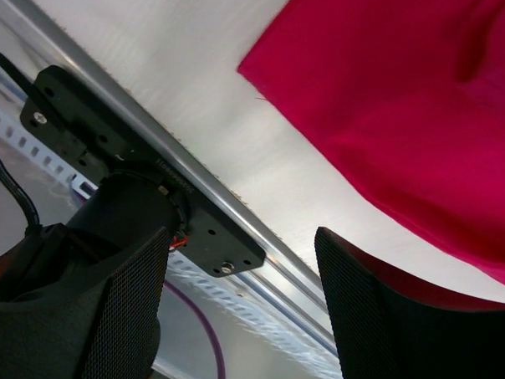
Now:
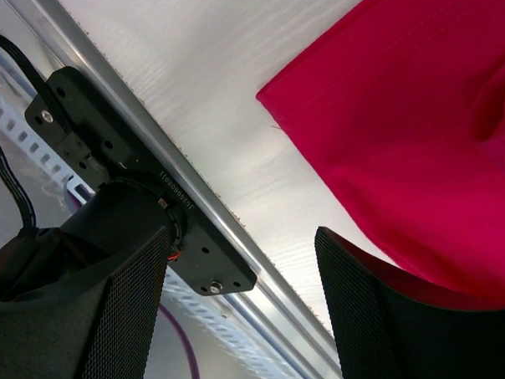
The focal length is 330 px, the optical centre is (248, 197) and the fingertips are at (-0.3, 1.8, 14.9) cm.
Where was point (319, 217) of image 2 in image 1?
[319, 187]
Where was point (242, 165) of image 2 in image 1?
[235, 142]
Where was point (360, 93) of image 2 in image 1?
[341, 51]
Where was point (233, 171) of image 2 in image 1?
[228, 149]
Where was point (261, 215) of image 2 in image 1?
[261, 191]
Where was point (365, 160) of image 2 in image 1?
[356, 121]
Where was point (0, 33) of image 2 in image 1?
out of view
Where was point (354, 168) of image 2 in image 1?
[346, 131]
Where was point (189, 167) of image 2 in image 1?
[184, 151]
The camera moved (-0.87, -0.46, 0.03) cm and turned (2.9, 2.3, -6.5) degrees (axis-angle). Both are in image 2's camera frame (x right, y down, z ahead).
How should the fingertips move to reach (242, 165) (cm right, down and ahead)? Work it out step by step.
In image 1: (235, 142)
Lens distortion: small
Without the rotation = (235, 142) rotated by (-2.9, -2.3, 6.5) degrees = (227, 157)
Disparity in x = 227 - 242 = -15 px
Pixels from centre = 227 - 248 = -21 px
Depth = (focal length * move right - pixels from centre * move ahead) / disparity = (330 * (-0.87) - (-21) * 0.03) / (-15) = (-287.1 - (-0.63)) / (-15) = -286.47 / (-15) = 19.1 cm
Right of the camera = (x - centre x) * depth / focal length = (242 - 248) * 19.1 / 330 = -0.3 cm
Down from the camera = (y - centre y) * depth / focal length = (165 - 197) * 19.1 / 330 = -1.9 cm
Offset = (right, down, depth) - fingertips = (-0.3, -1.9, 19.1) - (-0.3, 1.8, 14.9) = (0.0, -3.7, 4.2) cm
Is that point where the fingertips would close? no
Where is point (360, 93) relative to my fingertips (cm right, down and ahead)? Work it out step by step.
In image 1: (341, 51)
Lens distortion: small
Without the rotation = (341, 51) rotated by (-2.9, -2.3, 6.5) degrees = (340, 82)
Disparity in x = 340 - 360 = -20 px
Pixels from centre = 340 - 248 = 92 px
Depth = (focal length * move right - pixels from centre * move ahead) / disparity = (330 * (-0.87) - 92 * 0.03) / (-20) = (-287.1 - 2.76) / (-20) = -289.86 / (-20) = 14.5 cm
Right of the camera = (x - centre x) * depth / focal length = (360 - 248) * 14.5 / 330 = 4.9 cm
Down from the camera = (y - centre y) * depth / focal length = (93 - 197) * 14.5 / 330 = -4.6 cm
Offset = (right, down, depth) - fingertips = (4.9, -4.6, 14.5) - (-0.3, 1.8, 14.9) = (5.2, -6.4, -0.4) cm
Is that point where the fingertips would close? no
